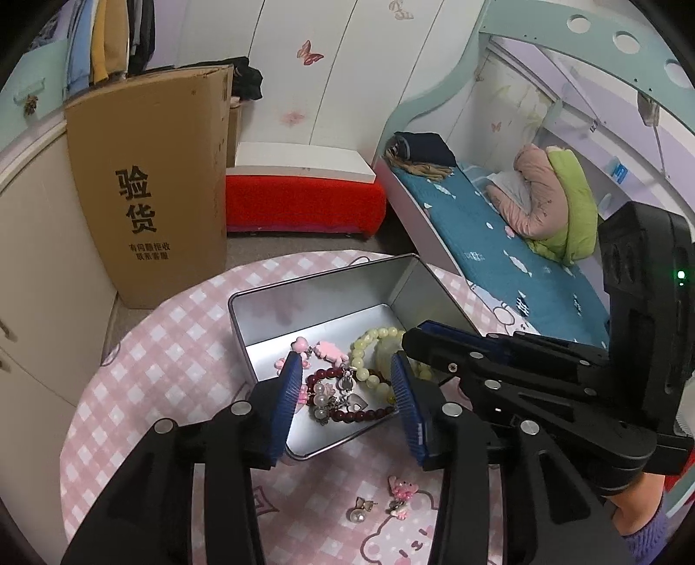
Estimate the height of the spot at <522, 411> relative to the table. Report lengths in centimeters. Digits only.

12.2

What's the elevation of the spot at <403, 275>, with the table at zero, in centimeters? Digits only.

4.6

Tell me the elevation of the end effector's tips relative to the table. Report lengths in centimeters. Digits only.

6.9

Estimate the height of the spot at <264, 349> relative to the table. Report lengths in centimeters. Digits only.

0.0

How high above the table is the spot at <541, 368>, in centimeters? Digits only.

9.9

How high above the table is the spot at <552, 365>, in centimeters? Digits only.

10.6

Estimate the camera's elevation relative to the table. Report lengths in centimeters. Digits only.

18.7

